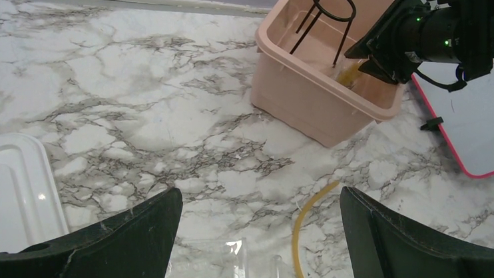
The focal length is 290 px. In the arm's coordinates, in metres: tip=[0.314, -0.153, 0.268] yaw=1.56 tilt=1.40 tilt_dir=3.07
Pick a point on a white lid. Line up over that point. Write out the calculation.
White lid: at (18, 194)
Going straight down, the gripper lands at: (203, 267)
Error right in the picture ≈ -0.211 m
Error up in the picture ≈ 0.063 m
Picture right, in the arm's axes = (cos(yaw), sin(yaw)) = (cos(1.56), sin(1.56)) = (0.011, 1.000)
Picture up, in the arm's axes = (-sin(yaw), cos(yaw)) = (-1.000, 0.011)
Move = error right · picture right + error up · picture up = -0.211 · (0.011, 1.000) + 0.063 · (-1.000, 0.011) = (-0.065, -0.210) m
Target = tip + move = (0.314, -0.153) + (-0.065, -0.210) = (0.249, -0.363) m
Distance to move = √((-0.065)² + (-0.210)²) = 0.220 m
Lined up before the move (within 0.02 m)? 0.220 ≥ 0.02, so no
